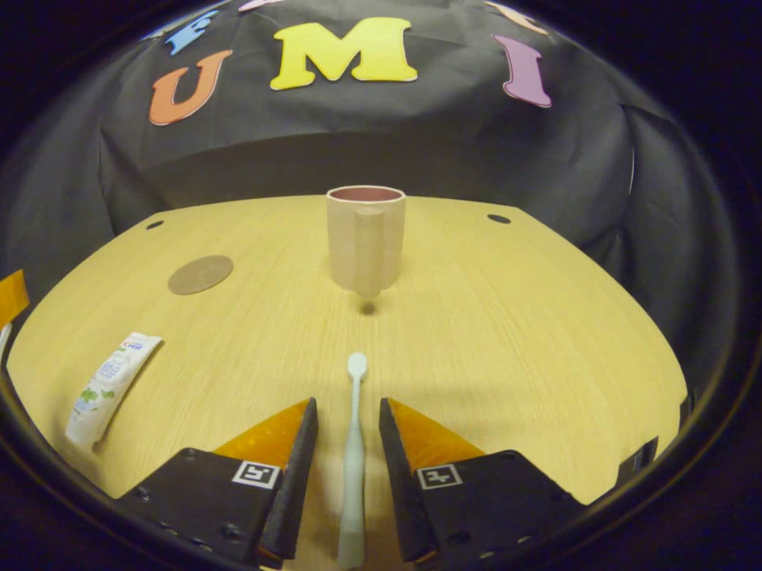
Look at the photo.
Work out how far the cup at pixel (379, 212) is from the slim white toothbrush at pixel (354, 482).
(a) 26.9 in
(b) 18.0 in
(c) 12.0 in
(d) 8.0 in
d
Would you mind estimating how wide the cup at pixel (379, 212) is?
(a) 1.3 in
(b) 2.8 in
b
Work out how far the coaster at pixel (198, 276) is from the camera's viewpoint.
(a) 11.4 in
(b) 5.4 in
a
Which has the lower depth value, the slim white toothbrush at pixel (354, 482) or the cup at pixel (379, 212)?
(a) the cup
(b) the slim white toothbrush
b
